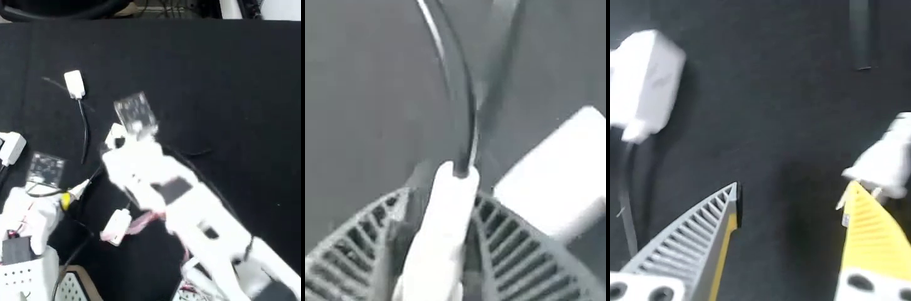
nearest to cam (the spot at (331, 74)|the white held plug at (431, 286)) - the white held plug at (431, 286)
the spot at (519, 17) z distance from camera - 24.8 centimeters
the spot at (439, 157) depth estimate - 23.0 centimeters
